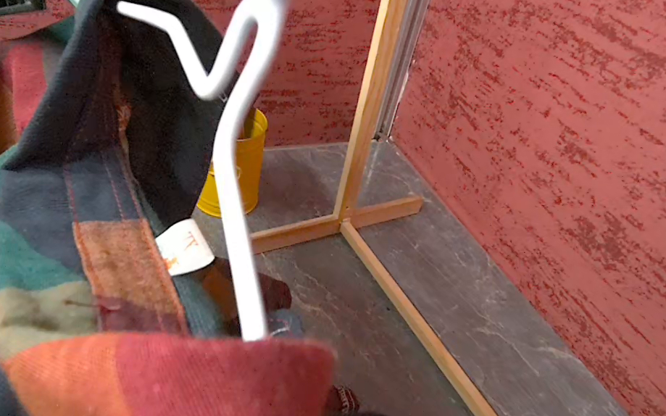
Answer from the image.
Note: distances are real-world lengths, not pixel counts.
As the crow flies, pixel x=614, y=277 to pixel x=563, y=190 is 106 millimetres.
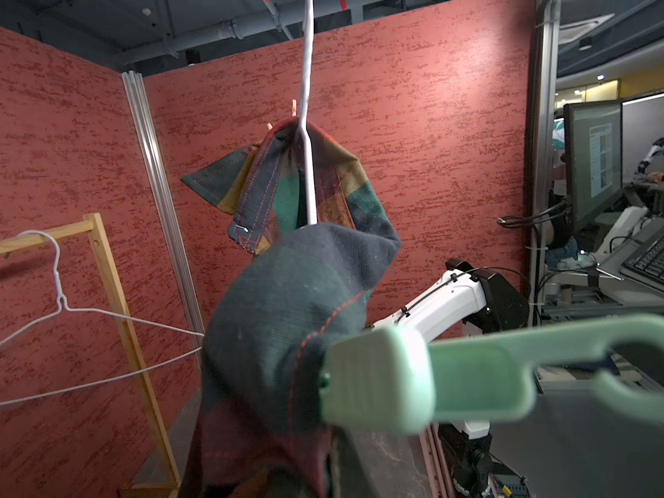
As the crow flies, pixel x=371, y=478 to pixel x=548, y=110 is 869 millimetres.
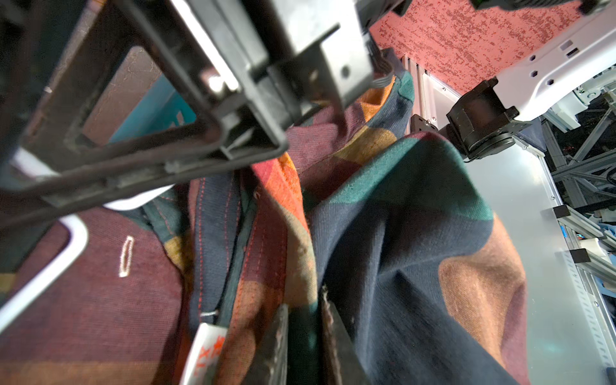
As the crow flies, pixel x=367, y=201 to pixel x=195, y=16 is 106 millimetres.
